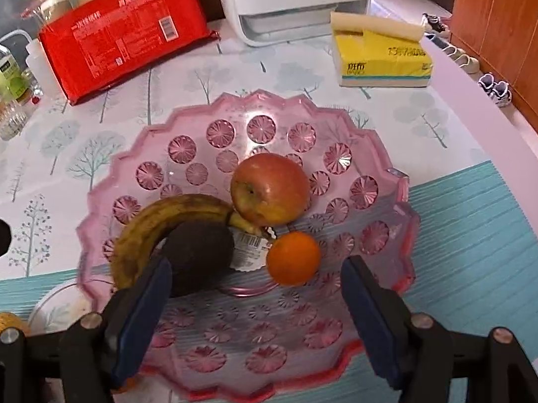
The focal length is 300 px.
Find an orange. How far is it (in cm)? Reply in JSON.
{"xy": [293, 257], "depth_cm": 22.5}
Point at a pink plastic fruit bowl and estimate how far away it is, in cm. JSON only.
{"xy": [175, 144], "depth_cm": 30.6}
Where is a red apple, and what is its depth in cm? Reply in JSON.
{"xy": [269, 196], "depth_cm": 24.7}
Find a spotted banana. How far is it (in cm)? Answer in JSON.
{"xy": [154, 230], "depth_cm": 24.3}
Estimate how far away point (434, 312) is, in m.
0.215
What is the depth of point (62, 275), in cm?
28.4
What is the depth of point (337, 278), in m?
0.226
